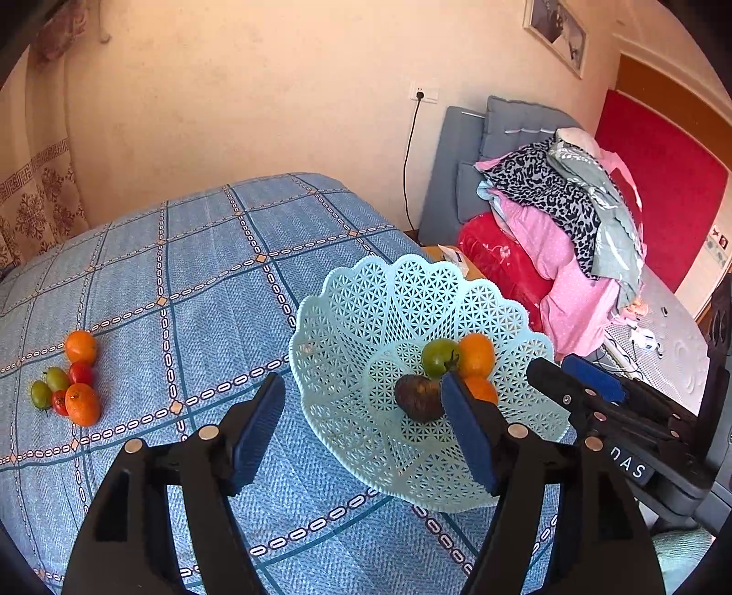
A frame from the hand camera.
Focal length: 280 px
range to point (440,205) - 1.466 meters
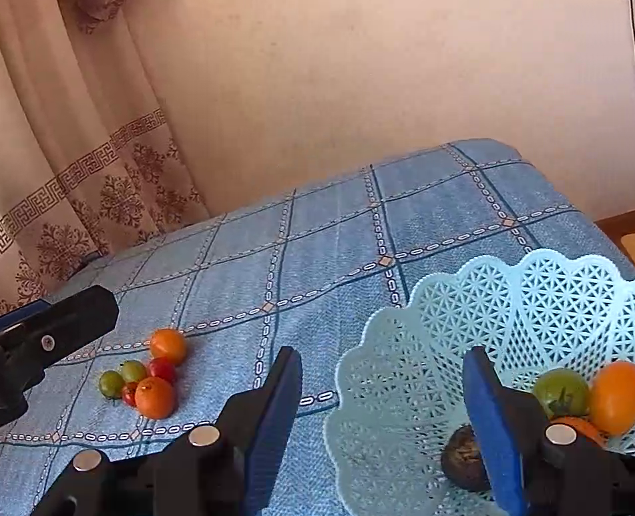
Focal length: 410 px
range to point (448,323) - 0.258 meters
